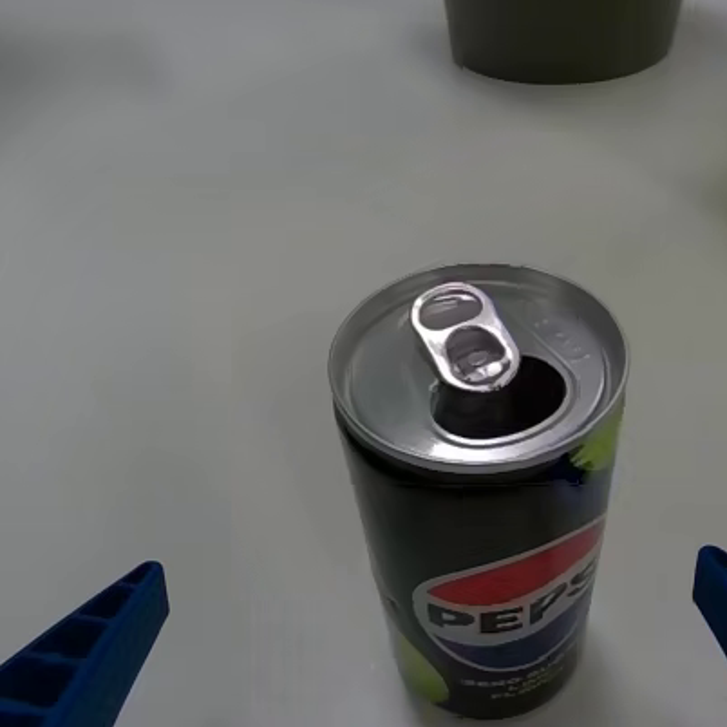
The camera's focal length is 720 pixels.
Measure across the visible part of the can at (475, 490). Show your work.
Real size ≈ 4.5 cm
Opposite edges: (355, 490), (608, 490)
Size in the image = 608 - 355 = 253 px
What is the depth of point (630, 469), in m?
0.227
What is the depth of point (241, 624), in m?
0.191
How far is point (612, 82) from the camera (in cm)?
44.8
